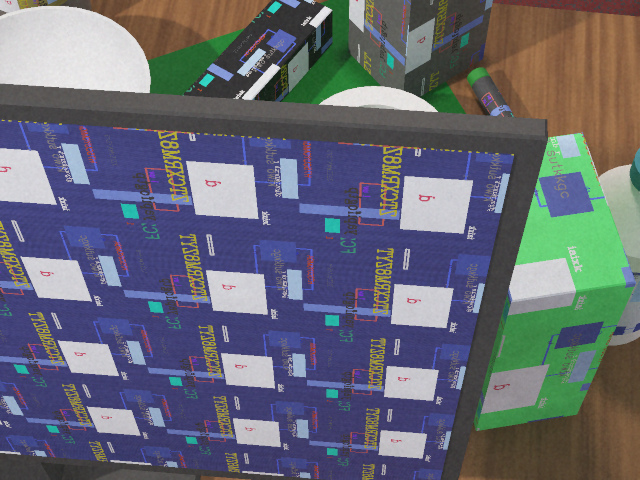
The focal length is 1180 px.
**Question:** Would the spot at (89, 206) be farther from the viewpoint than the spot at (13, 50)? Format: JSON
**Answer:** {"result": false}

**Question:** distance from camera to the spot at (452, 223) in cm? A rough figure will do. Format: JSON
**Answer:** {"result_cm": 40}

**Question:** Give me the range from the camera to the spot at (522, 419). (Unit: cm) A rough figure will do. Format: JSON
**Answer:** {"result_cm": 73}

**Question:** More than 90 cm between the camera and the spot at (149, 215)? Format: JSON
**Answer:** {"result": false}

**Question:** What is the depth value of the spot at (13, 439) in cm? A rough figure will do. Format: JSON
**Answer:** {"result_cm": 61}

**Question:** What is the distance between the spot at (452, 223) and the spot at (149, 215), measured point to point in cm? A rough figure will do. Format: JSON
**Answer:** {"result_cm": 10}

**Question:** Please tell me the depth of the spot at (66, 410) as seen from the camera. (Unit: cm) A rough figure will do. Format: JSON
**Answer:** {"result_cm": 57}

